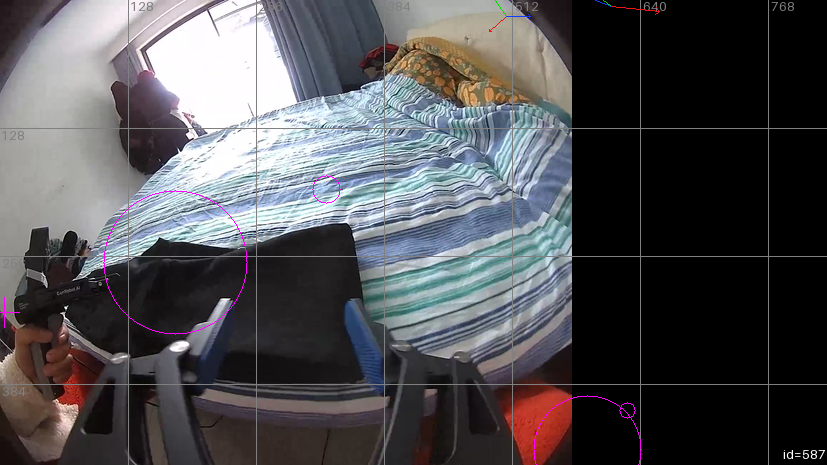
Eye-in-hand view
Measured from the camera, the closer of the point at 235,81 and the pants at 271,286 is the pants at 271,286.
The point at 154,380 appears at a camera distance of 5.6 cm.
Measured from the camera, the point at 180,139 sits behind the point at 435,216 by 174.5 cm.
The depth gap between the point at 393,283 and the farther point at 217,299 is 4.1 cm.
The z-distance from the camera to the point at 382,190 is 35.9 cm.
